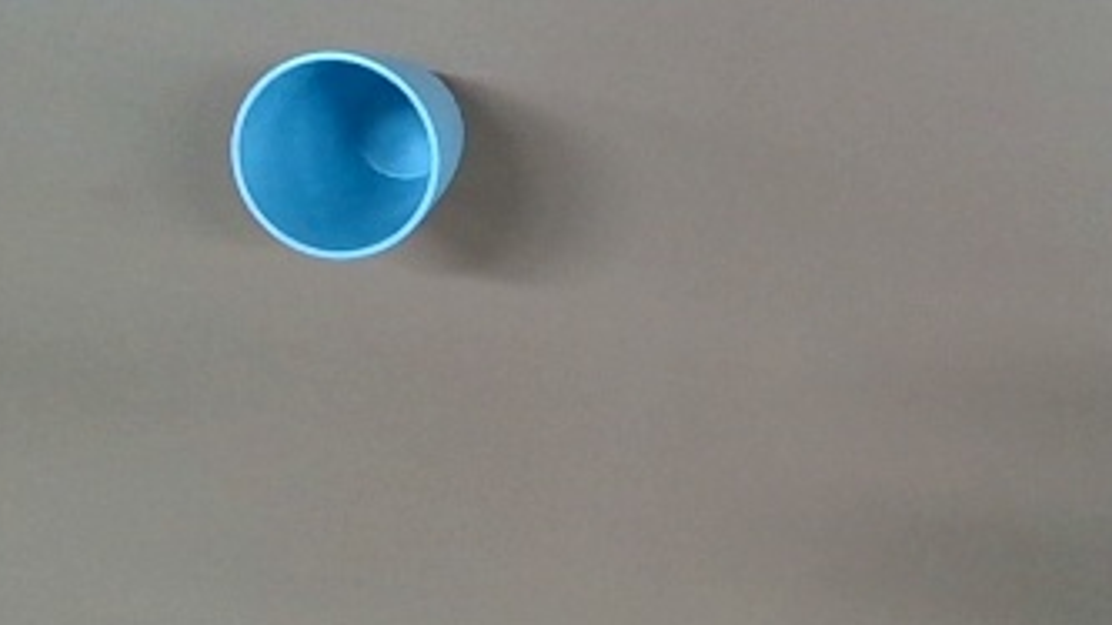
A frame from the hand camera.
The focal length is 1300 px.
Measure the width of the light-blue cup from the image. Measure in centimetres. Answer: 8.7
